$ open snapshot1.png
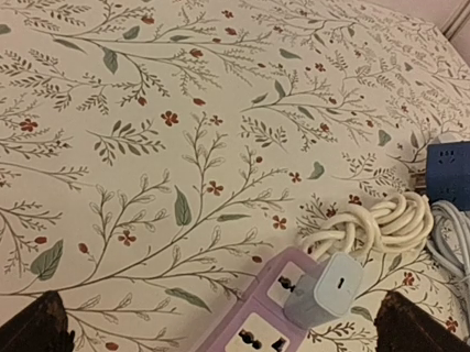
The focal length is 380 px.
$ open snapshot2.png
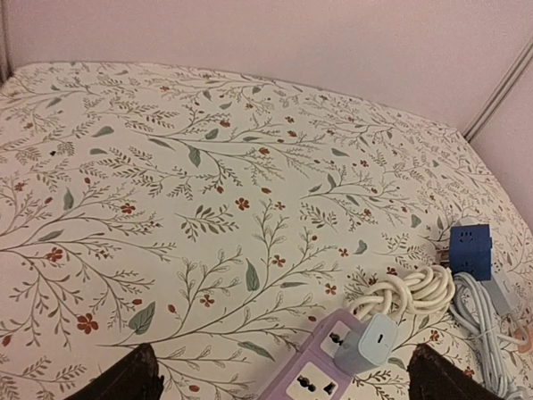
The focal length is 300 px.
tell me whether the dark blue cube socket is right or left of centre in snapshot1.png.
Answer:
Right.
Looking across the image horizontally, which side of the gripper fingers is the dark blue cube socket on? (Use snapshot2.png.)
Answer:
Right.
